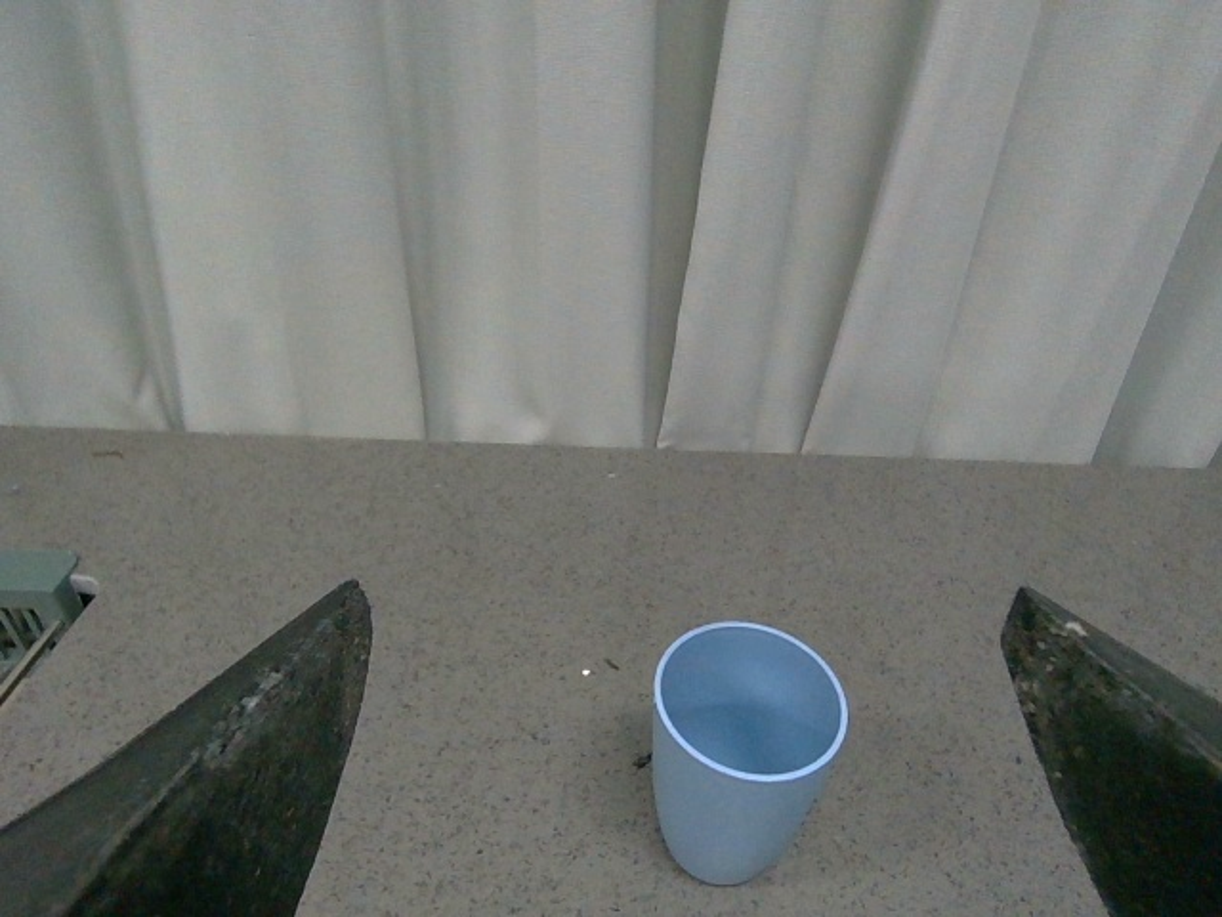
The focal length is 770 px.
(1) width of the blue cup located at (745, 755)?
(a) 33 mm
(b) 71 mm
Solution: b
(2) distance from camera to the blue cup located at (745, 755)?
(a) 824 mm
(b) 172 mm
(c) 1808 mm
(d) 376 mm
Solution: d
(3) How long is the blue cup located at (745, 755) from one end to the other?
(a) 115 mm
(b) 59 mm
Solution: a
